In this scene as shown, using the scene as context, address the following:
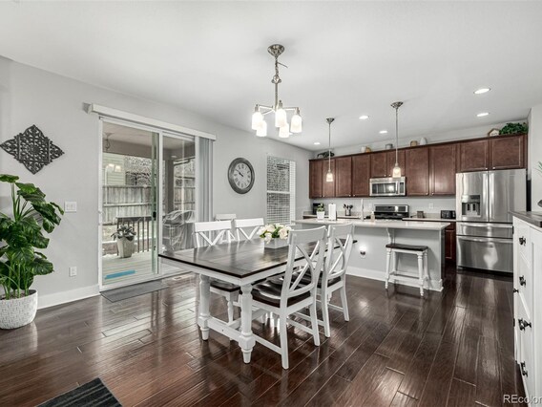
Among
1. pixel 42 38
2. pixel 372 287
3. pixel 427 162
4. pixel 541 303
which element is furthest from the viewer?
pixel 427 162

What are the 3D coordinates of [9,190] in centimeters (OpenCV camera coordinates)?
(-280, -14, 269)

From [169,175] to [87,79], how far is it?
5.37ft

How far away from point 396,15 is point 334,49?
0.57 meters

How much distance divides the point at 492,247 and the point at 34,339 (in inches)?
253

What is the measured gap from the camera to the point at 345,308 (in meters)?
2.74

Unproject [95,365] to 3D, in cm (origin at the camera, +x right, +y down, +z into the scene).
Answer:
(-131, 120, 190)

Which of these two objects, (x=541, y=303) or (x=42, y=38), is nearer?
(x=541, y=303)

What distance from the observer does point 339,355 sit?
2117 millimetres

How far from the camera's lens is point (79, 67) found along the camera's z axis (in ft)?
9.28

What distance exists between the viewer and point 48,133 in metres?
2.94

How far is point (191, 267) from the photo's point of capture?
202 centimetres

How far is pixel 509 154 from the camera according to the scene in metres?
4.85

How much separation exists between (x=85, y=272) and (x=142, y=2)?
3.04 metres

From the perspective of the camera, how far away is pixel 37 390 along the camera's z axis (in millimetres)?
1641

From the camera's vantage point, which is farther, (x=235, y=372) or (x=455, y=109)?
(x=455, y=109)

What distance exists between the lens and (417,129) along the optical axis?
5480 millimetres

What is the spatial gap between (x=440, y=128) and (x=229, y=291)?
5.41 meters

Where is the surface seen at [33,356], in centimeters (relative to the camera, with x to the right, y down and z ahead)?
(-187, 121, 199)

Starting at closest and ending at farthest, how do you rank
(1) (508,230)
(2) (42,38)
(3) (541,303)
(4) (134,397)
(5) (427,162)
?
(3) (541,303)
(4) (134,397)
(2) (42,38)
(1) (508,230)
(5) (427,162)

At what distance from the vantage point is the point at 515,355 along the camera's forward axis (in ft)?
6.83

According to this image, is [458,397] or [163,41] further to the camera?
[163,41]

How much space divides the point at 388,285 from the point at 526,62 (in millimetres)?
2987
